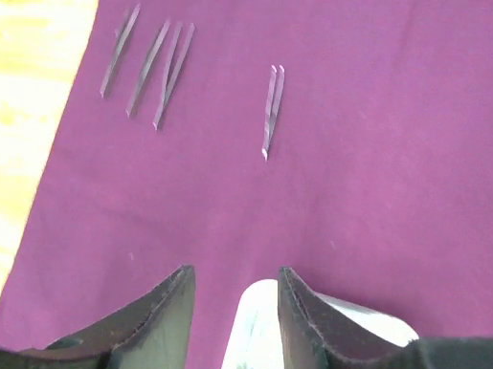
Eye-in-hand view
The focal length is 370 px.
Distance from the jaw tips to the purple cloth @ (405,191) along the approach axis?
About 17.4 cm.
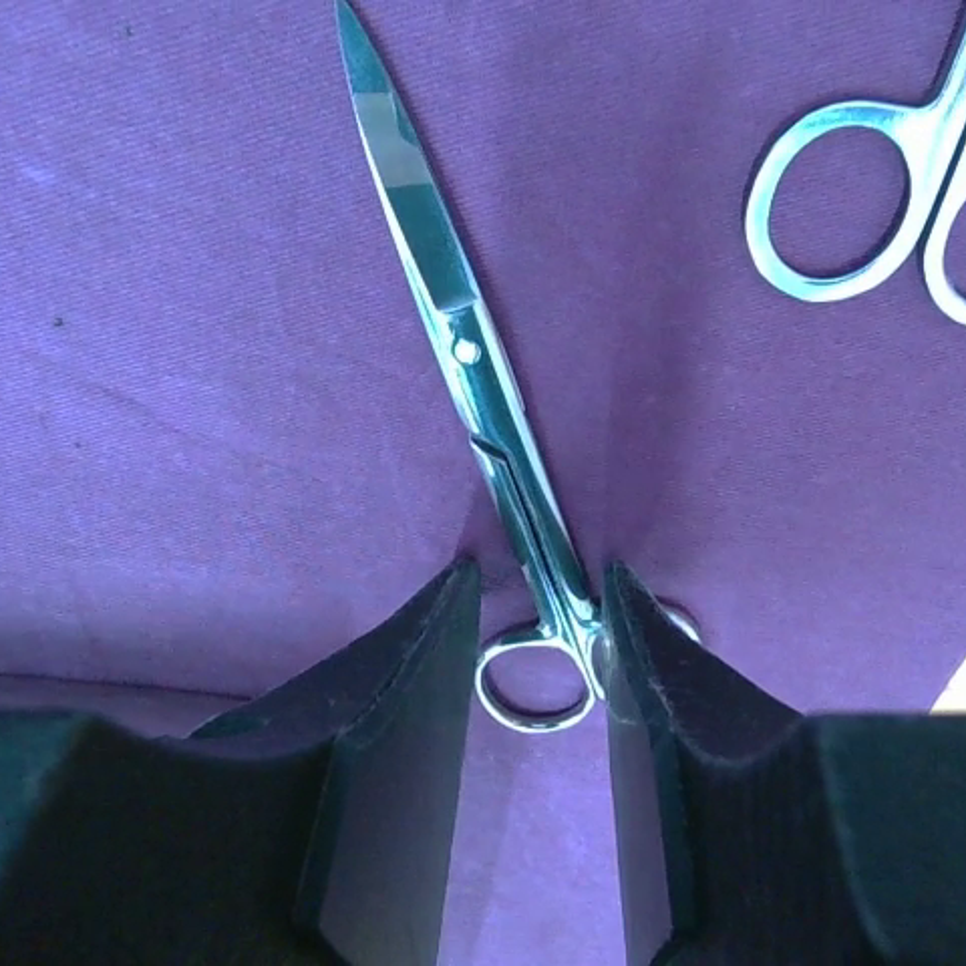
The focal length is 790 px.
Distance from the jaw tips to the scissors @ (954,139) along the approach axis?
About 2.5 cm.
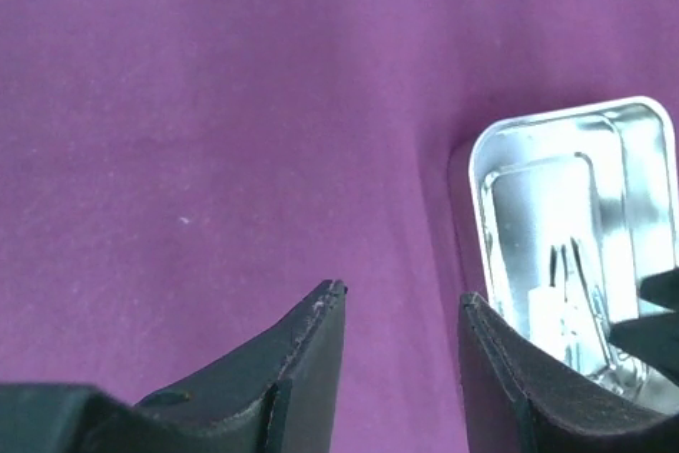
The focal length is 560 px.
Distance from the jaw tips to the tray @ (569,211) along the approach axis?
About 19.0 cm.
